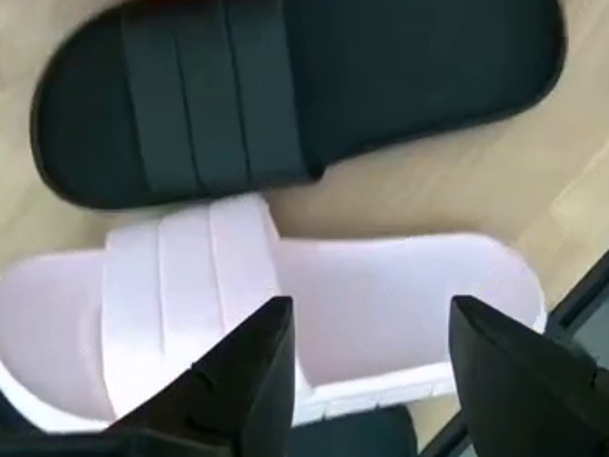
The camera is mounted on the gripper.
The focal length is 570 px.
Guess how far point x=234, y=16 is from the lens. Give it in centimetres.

22.5 centimetres

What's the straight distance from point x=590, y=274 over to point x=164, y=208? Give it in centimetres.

23.1 centimetres

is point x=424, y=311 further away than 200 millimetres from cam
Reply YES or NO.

YES

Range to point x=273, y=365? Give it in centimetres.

7.7 centimetres

